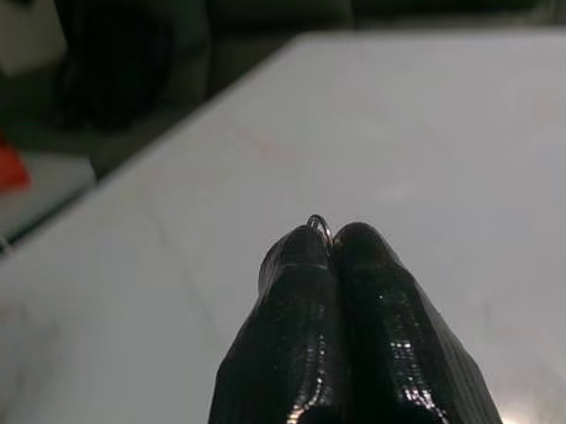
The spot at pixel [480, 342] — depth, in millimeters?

205 millimeters

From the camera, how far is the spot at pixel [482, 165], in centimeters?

33.6 centimeters

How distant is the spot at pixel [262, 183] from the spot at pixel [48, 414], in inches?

8.1 inches

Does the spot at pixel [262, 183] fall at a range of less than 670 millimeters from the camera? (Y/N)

Y

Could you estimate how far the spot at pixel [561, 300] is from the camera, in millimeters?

218 millimeters

